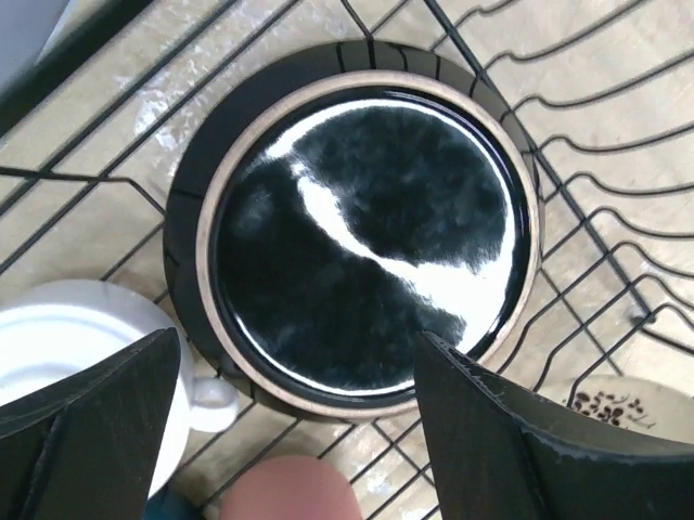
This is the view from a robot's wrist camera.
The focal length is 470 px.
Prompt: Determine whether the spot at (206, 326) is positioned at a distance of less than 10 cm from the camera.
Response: no

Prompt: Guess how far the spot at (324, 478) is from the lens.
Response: It's about 26.9 cm away.

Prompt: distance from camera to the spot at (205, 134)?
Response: The camera is 21.5 cm from the spot at (205, 134).

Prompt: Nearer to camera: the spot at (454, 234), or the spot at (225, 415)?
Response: The spot at (225, 415) is closer to the camera.

